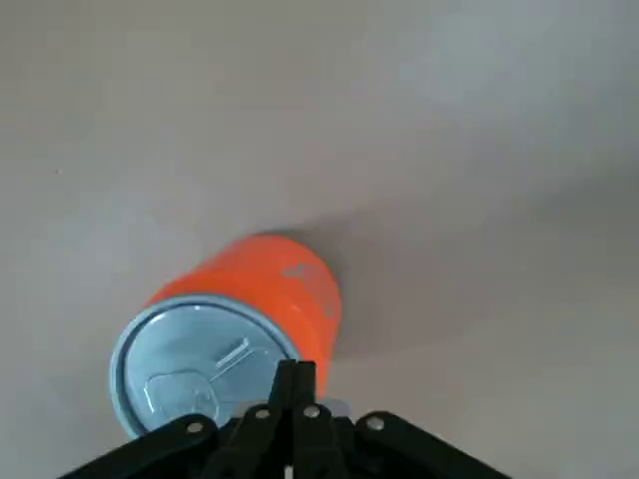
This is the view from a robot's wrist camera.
Q: depth from camera for point (200, 65)
Give it in millimetres. A rough figure will do.
A: 431
Q: Camera distance of point (350, 296) (millimetres)? A rough figure will do.
A: 473
Q: Give the depth of point (603, 300) relative to the camera. Give it in millimetres. A rough figure will do.
A: 433
Q: Identify the one closer to the camera: point (9, 319) or point (258, 72).
A: point (258, 72)
Q: what is distance of point (214, 207) to the camera
Give it in millimetres. A rough figure will do.
A: 471
Q: Estimate the distance between the camera and point (355, 385). Give it in millimetres. A rough figure will do.
A: 496
